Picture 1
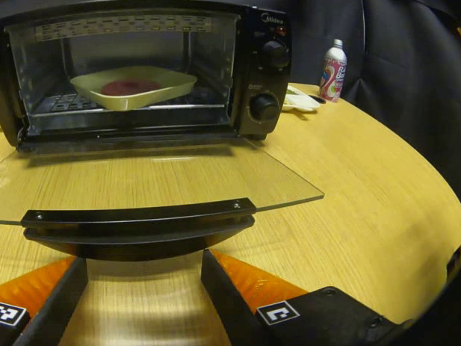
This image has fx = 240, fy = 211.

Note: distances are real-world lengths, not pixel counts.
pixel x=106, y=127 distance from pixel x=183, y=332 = 23 cm
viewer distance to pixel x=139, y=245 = 11 cm
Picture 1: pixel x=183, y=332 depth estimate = 11 cm
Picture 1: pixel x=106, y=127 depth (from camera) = 23 cm
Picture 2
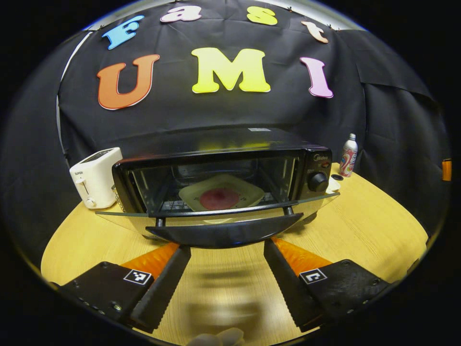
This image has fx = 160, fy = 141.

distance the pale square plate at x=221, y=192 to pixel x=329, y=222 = 25 cm
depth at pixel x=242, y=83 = 51 cm
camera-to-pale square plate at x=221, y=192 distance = 30 cm
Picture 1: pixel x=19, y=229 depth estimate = 13 cm
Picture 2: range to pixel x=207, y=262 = 21 cm
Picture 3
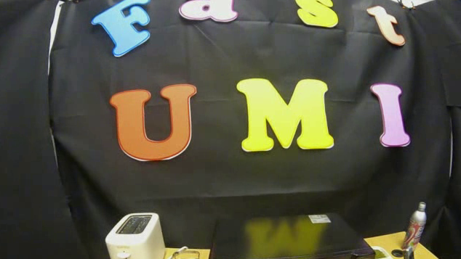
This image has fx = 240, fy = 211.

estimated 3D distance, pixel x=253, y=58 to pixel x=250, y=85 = 12 cm
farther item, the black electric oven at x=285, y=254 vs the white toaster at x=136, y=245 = the white toaster
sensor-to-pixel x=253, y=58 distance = 78 cm
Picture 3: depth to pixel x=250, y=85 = 77 cm
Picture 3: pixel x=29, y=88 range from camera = 56 cm
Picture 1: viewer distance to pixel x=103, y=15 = 15 cm
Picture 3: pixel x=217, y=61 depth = 77 cm
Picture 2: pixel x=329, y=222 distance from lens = 27 cm
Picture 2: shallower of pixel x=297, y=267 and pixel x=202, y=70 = pixel x=297, y=267
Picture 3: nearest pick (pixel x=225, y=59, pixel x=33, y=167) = pixel x=33, y=167
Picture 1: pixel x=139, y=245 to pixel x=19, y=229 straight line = 12 cm
